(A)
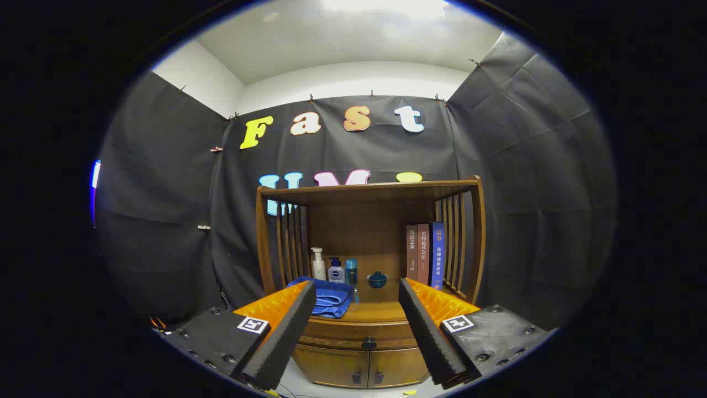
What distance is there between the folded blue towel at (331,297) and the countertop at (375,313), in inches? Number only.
5.1
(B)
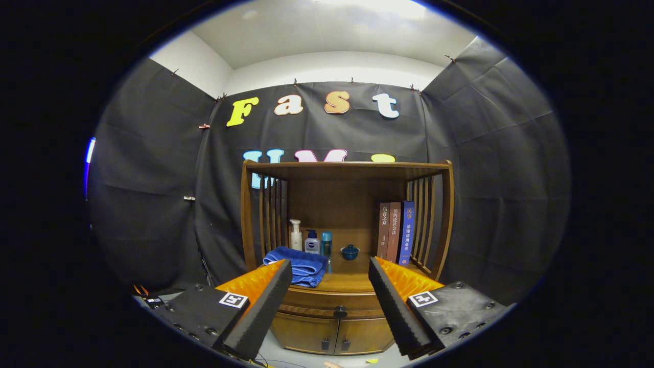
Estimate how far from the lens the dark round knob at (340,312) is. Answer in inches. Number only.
13.4
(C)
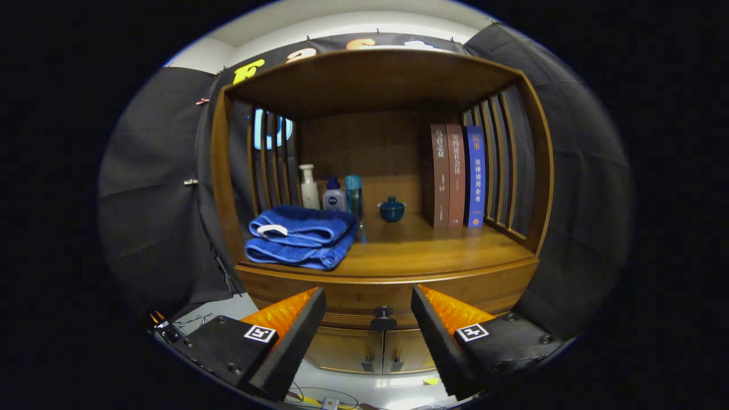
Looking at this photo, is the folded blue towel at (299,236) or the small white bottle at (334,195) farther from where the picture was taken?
small white bottle
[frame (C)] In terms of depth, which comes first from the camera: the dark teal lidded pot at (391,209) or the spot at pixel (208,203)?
dark teal lidded pot at (391,209)
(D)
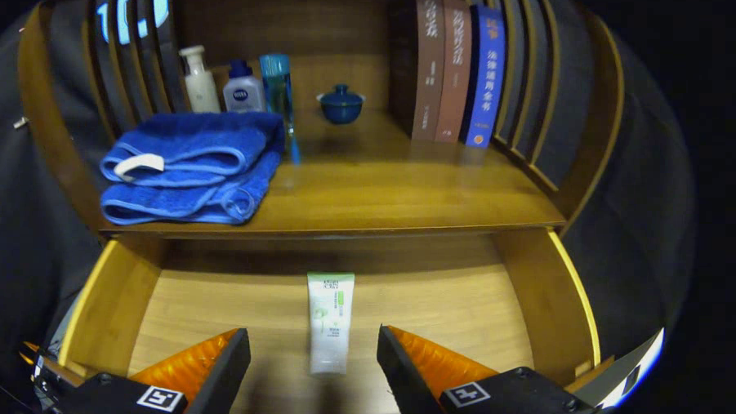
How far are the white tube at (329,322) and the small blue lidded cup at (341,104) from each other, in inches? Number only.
12.8
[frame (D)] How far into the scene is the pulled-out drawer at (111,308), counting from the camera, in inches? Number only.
6.1
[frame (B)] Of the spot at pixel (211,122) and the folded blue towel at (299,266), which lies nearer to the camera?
folded blue towel at (299,266)
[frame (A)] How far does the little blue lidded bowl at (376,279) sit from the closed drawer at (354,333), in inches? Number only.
10.5
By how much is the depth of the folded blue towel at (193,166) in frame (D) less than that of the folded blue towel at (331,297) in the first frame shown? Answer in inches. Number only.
8.7
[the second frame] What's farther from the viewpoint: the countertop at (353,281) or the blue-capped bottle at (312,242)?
blue-capped bottle
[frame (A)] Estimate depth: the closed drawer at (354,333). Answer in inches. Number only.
13.5
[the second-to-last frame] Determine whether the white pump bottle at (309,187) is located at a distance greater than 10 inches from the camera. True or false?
true
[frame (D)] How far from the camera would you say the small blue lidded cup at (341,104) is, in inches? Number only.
14.1
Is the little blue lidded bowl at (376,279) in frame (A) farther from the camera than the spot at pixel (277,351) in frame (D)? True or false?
true
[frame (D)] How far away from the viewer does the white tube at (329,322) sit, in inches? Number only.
9.8
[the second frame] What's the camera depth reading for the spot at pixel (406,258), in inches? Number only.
20.4
